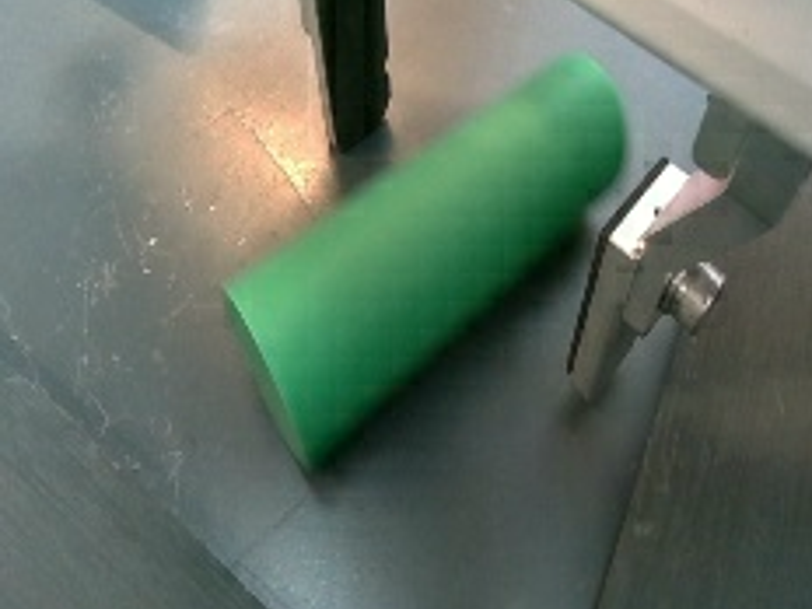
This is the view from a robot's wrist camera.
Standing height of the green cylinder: 3.3 cm
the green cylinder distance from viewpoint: 10.9 cm
